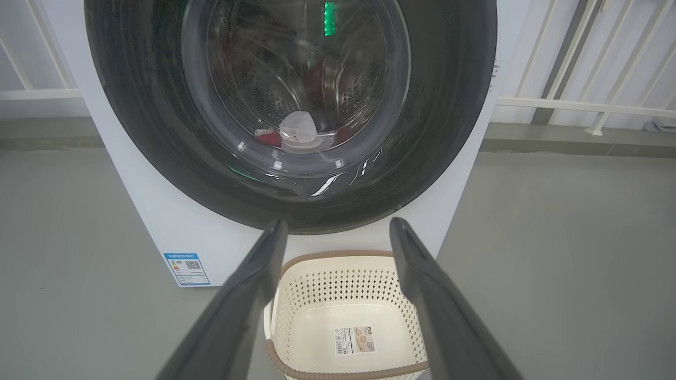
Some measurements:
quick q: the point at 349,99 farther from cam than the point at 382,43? Yes
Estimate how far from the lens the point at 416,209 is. Roughly 0.510 m
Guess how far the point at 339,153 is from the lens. Roughly 0.468 m
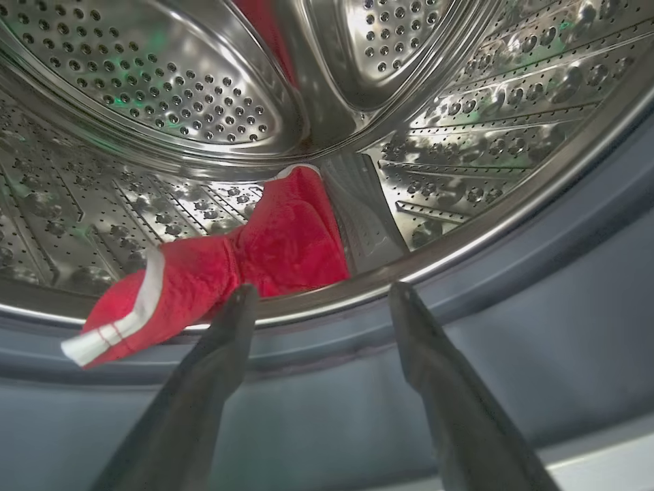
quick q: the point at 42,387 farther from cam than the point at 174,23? No
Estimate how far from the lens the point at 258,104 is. Roughly 0.377 m
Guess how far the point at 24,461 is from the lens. Roughly 0.104 m
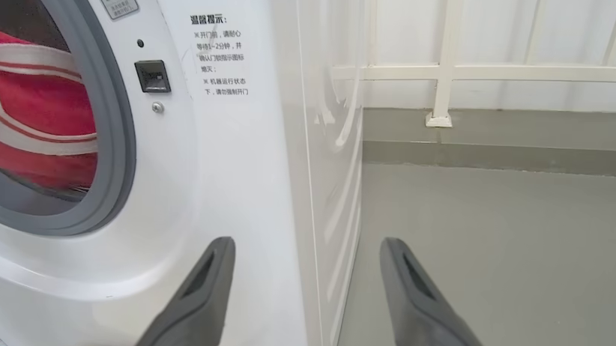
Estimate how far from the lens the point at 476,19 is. Roughly 1.114 m
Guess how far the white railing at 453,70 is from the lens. Roughly 1.137 m
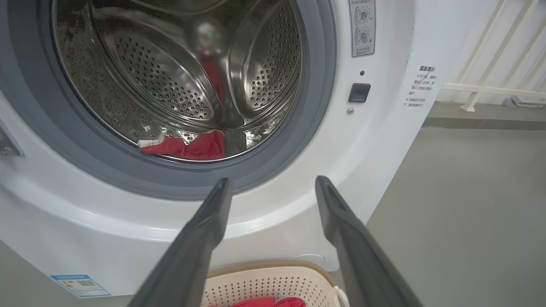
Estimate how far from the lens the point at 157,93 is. Roughly 0.568 m
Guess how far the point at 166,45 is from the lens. Roughly 0.497 m
